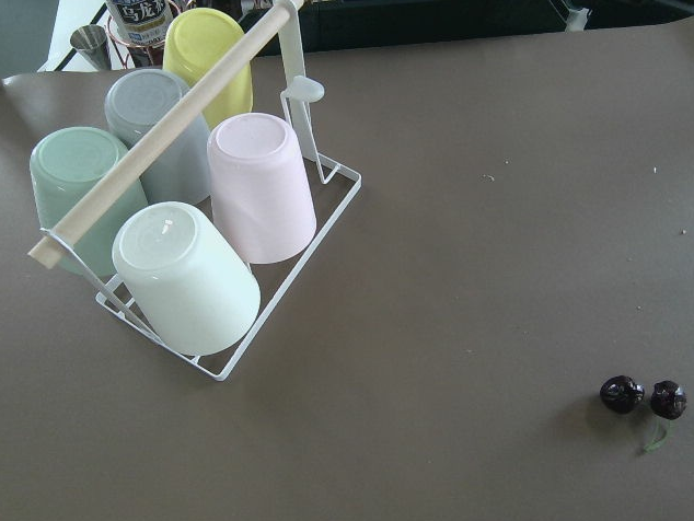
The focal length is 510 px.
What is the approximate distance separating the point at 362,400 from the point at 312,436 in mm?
48

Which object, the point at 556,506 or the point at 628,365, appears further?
the point at 628,365

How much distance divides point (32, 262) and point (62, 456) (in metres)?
0.179

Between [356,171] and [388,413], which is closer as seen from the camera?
[388,413]

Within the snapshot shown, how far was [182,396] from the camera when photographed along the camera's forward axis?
40.4 cm

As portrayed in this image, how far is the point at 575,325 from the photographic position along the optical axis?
17.07 inches

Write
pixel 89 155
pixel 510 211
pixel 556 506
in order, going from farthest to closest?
pixel 510 211 > pixel 556 506 > pixel 89 155

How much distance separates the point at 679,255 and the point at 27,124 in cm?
65.6

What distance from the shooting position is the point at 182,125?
1.024 ft

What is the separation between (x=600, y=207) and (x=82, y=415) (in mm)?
490

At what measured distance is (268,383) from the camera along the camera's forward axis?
41.0 centimetres

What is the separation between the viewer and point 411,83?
1.828 feet

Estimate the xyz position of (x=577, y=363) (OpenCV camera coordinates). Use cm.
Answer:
(19.0, 8.5, 41.8)

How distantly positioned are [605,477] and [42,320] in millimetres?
471

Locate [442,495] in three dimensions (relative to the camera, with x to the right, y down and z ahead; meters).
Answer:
(0.071, 0.173, 0.374)

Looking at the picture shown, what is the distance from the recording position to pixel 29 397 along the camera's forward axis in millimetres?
403

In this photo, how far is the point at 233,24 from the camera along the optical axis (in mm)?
369

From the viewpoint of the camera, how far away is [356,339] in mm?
427

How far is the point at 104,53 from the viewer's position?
23.16 inches

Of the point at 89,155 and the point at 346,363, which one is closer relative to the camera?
the point at 89,155

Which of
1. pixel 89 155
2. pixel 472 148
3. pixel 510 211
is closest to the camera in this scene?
pixel 89 155

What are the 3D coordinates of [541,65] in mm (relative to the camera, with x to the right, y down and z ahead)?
(218, -219, 572)
